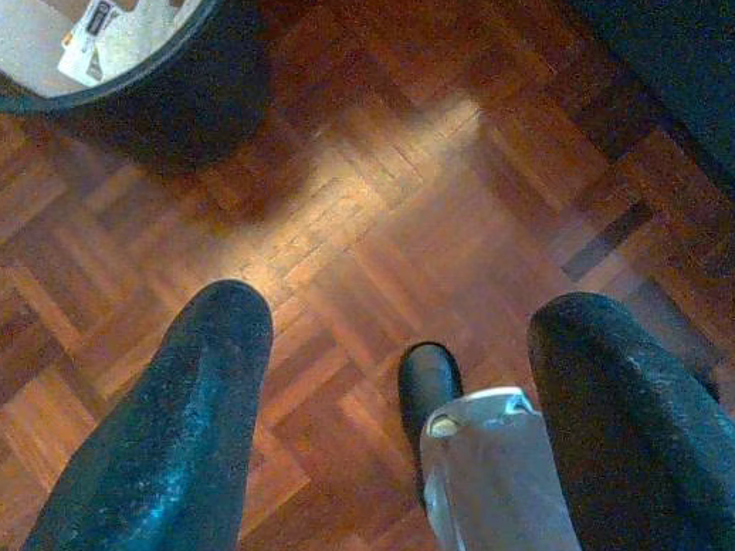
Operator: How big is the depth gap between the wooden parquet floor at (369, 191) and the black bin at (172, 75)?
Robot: around 9.8 inches
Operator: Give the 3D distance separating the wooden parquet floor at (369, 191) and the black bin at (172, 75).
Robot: around 11.5 inches
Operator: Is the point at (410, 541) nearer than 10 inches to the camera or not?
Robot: no
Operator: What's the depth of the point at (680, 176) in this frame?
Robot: around 25.7 inches
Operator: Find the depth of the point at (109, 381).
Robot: around 25.6 inches
